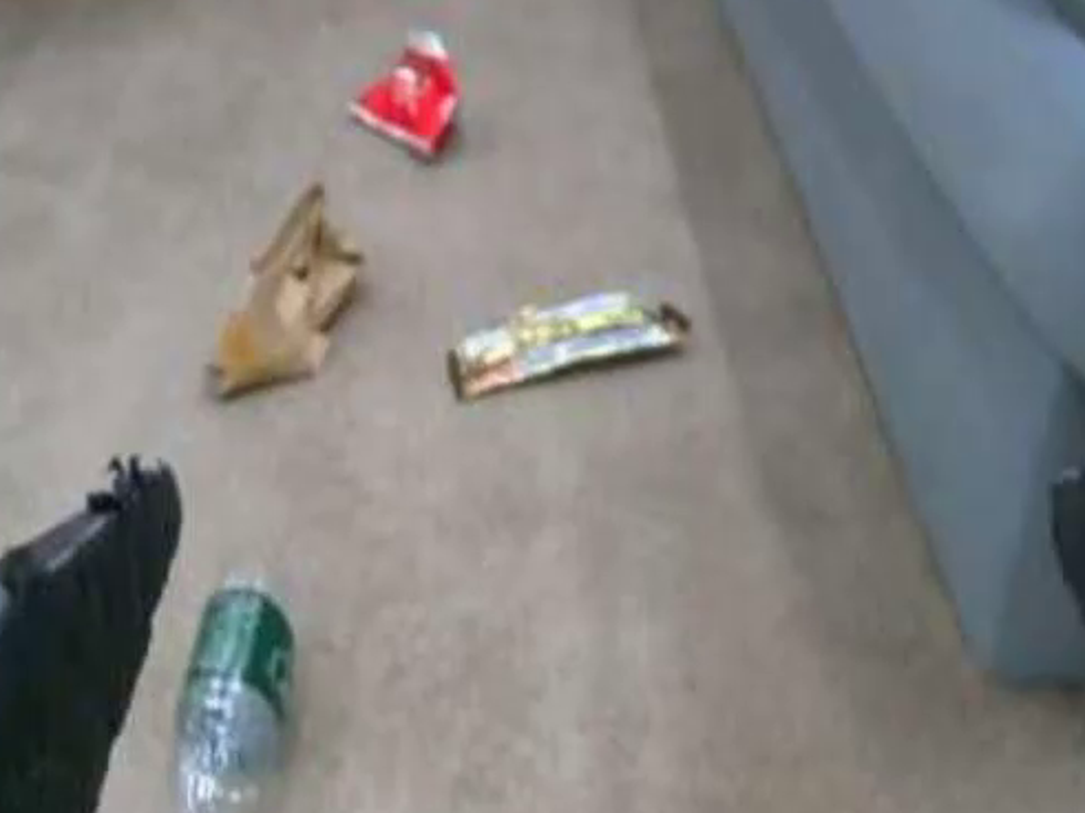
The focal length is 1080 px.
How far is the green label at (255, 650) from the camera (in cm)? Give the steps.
Physical size ~ 5.5 cm
Edges: (197, 633), (292, 662)
Size in the image = sqrt((292 - 197)**2 + (662 - 633)**2) = 99 px
Distance = focal length * physical size / size in the image = 1080 * 5.5 / 99 = 60.0 cm
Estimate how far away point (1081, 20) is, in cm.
54.7
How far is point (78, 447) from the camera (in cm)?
84.9
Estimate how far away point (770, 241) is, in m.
1.060
